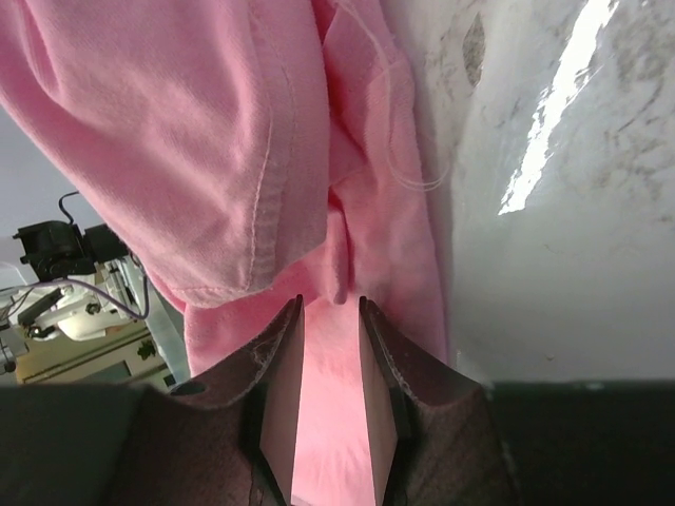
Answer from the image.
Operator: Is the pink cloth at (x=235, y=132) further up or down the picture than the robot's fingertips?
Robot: up
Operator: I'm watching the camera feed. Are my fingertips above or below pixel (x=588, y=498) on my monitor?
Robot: above
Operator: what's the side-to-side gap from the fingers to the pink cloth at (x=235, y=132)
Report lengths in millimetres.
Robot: 20 millimetres to the left
